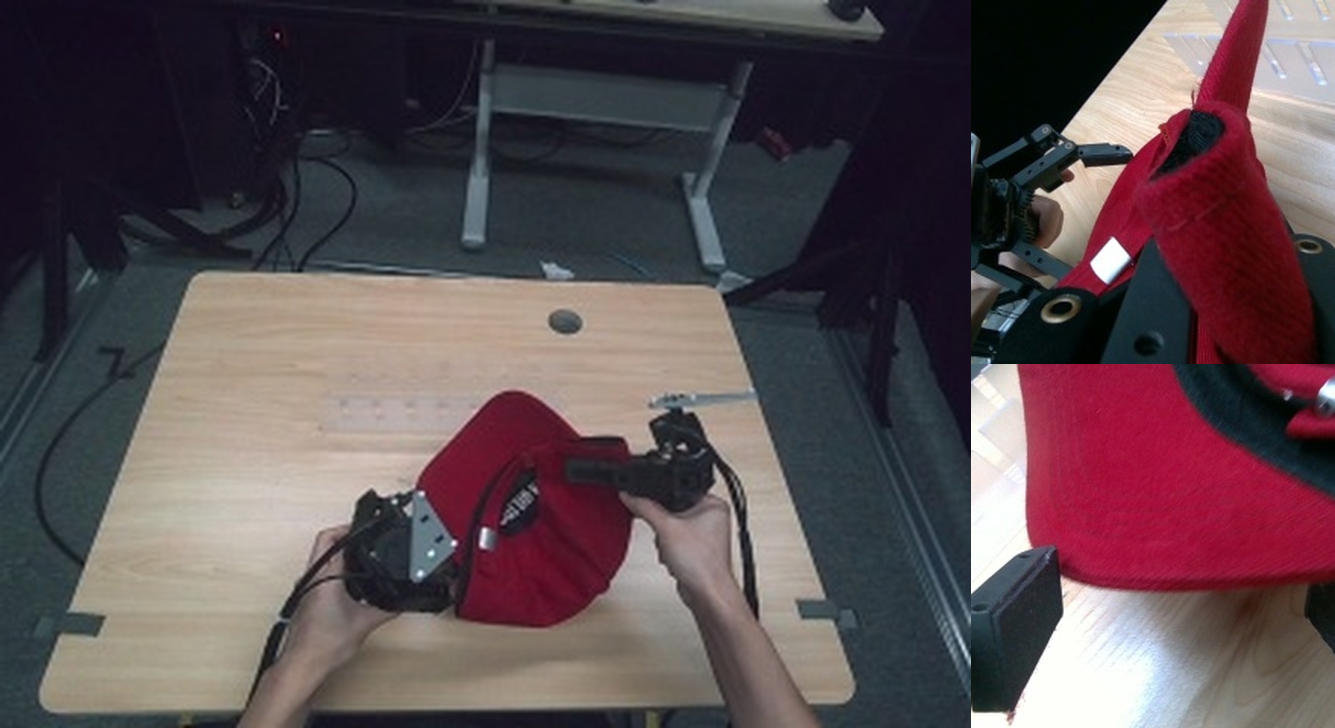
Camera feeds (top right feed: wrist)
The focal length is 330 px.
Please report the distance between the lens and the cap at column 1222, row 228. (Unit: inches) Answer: 2.0 in
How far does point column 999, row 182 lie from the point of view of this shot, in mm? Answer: 232 mm
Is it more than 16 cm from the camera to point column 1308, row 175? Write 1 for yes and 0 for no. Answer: 1
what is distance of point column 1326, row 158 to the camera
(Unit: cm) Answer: 23.0 cm
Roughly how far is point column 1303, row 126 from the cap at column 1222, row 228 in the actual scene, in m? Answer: 0.241 m
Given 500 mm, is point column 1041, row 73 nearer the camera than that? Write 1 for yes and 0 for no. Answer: 0
